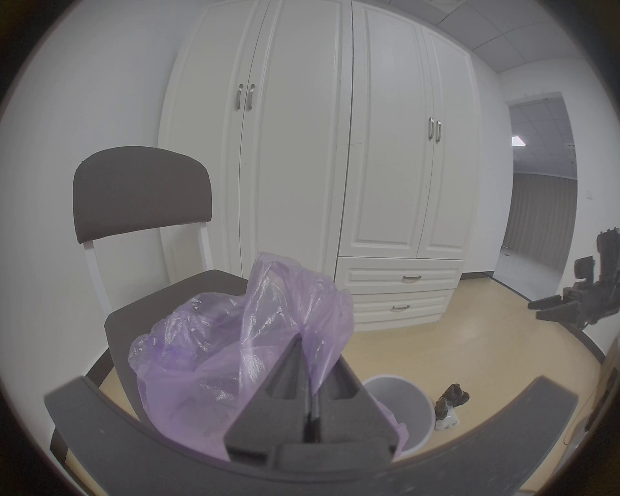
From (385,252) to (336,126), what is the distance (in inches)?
21.54

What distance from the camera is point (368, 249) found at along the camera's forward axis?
2.258ft

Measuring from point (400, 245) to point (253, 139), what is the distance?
0.740 metres

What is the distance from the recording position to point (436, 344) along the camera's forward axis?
0.712 m

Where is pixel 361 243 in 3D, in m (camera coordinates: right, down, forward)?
(0.218, -0.021, 0.680)

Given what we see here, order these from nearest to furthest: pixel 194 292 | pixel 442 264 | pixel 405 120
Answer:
pixel 194 292 < pixel 405 120 < pixel 442 264

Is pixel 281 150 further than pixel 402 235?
No

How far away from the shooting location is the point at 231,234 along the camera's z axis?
0.629 meters

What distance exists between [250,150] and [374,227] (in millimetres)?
567

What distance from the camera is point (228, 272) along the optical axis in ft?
2.224

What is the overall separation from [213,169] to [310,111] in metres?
0.418

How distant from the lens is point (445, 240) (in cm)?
70.8

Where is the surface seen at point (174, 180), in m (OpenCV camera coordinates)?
(-0.359, -0.182, 0.352)

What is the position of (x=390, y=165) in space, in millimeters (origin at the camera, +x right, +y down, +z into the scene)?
(321, -332, 585)

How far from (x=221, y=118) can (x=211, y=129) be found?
0.056m

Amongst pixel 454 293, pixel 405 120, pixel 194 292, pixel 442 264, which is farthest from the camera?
pixel 454 293

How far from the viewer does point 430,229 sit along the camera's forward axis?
2.244 ft

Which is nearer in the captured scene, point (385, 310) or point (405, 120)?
point (405, 120)

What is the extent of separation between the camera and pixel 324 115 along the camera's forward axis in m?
0.512

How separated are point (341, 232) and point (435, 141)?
60.8 cm

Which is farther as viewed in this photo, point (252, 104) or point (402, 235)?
point (402, 235)

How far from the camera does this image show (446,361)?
59.0cm

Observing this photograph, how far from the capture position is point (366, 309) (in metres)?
0.794
